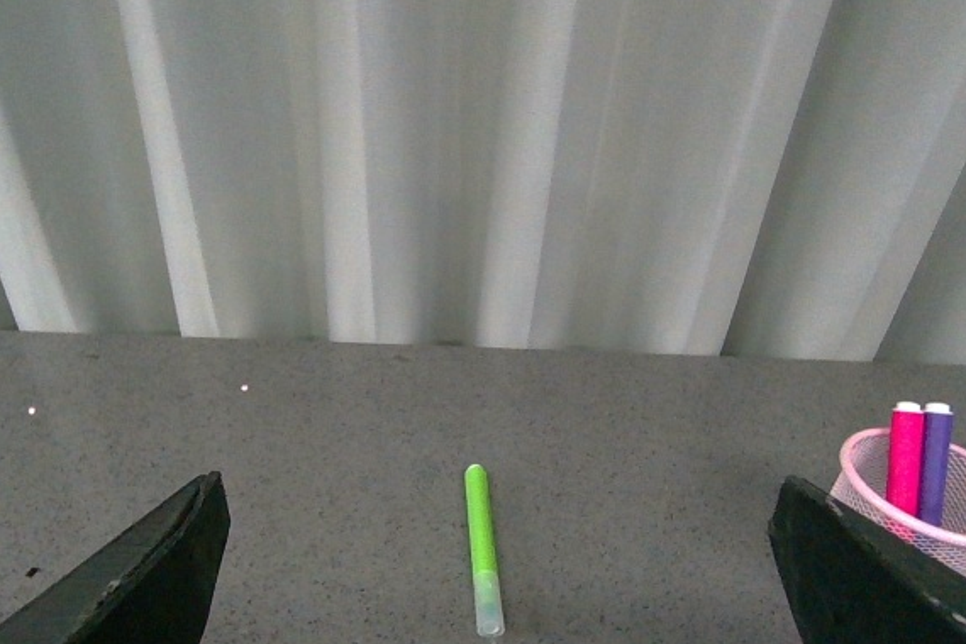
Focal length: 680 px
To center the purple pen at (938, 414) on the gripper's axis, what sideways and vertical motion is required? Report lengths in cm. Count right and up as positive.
+28.6, -15.2
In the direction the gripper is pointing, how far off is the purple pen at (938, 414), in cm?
24.3
